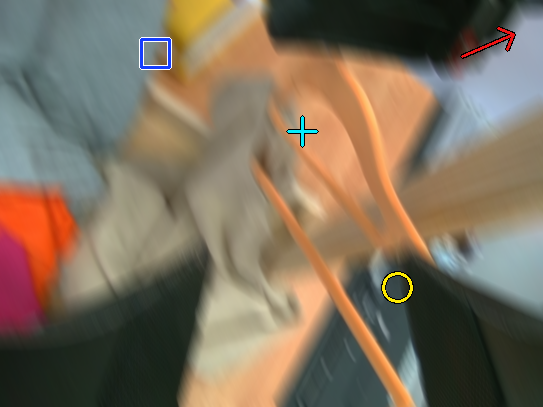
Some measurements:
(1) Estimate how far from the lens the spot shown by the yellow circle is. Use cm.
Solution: Approximately 58.0 centimetres.
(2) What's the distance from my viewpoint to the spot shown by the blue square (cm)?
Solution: 38.4 centimetres.
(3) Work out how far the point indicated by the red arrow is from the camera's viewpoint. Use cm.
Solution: Close to 60.3 centimetres.
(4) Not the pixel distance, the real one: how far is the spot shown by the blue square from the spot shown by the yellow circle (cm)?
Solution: About 47.4 centimetres apart.
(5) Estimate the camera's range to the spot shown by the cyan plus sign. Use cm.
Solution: The depth is 61.4 centimetres.
